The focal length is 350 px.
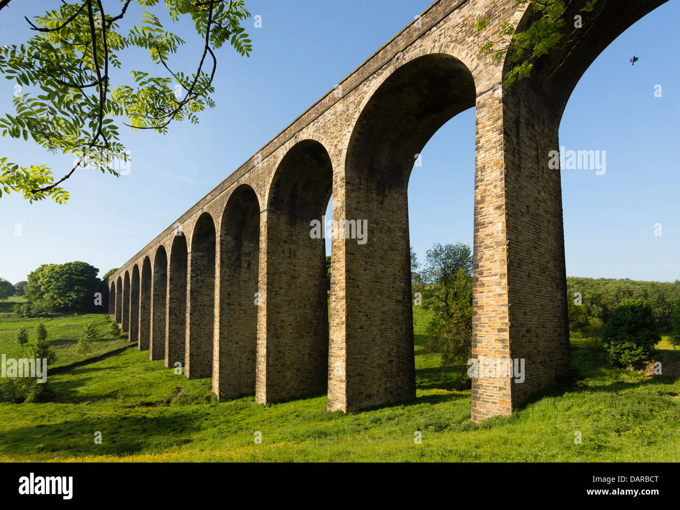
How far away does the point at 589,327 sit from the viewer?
25.8 meters

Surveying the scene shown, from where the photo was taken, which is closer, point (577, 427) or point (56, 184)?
point (56, 184)

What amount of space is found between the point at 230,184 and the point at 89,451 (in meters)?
13.7

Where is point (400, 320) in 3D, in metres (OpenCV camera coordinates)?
(2.27, 2.46, 13.02)

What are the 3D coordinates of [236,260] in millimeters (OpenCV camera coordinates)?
(-5926, 293, 19805)

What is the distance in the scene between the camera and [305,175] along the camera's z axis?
1645cm

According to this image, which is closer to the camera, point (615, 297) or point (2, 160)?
point (2, 160)

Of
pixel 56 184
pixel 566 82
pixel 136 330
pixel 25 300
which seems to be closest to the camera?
pixel 56 184

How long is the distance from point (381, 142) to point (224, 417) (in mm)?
12636

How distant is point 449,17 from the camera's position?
31.0 ft

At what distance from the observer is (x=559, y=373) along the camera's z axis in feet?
28.5

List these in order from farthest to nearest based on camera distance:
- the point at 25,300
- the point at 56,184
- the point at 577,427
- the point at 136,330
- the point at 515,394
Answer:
1. the point at 25,300
2. the point at 136,330
3. the point at 515,394
4. the point at 577,427
5. the point at 56,184

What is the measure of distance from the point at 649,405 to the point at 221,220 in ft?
62.1

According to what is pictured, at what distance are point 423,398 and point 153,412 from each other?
12.6 metres

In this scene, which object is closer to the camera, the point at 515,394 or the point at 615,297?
the point at 515,394

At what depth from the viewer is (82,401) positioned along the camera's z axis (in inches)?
797

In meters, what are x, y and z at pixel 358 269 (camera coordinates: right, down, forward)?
(0.64, 0.49, 12.02)

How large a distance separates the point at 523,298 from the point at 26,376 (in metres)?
28.2

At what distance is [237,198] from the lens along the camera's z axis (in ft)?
64.5

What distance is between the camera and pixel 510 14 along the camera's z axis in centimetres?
783

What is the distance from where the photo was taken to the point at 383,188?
1335 centimetres

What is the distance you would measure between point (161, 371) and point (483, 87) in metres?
26.0

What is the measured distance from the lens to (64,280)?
63.4m
